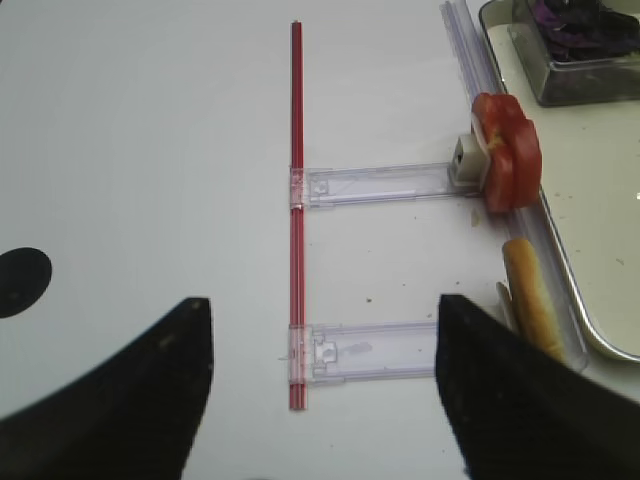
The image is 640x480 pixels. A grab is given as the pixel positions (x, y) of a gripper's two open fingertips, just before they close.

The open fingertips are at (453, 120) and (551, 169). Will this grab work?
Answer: Yes

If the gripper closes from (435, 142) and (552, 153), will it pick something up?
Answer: Yes

